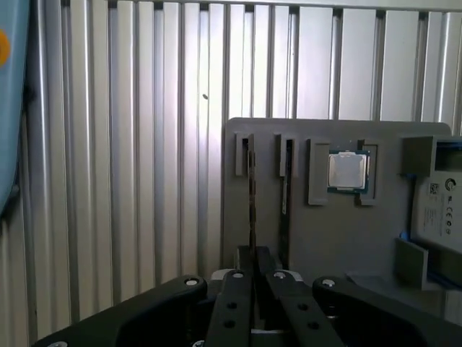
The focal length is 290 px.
**Question:** width of the processor chip at pixel (348, 171)? Answer in inches. Leave out the unit.
**Answer:** 1.3

**Question:** Give the 3D distance separating the grey tray at pixel (317, 246) and the processor chip at pixel (348, 171). Answer in inches. Leave out the unit.
**Answer:** 2.9

**Question:** how far away is the grey tray at pixel (317, 246) from the camera in this shot
Answer in inches. Leave out the unit.
**Answer:** 10.3

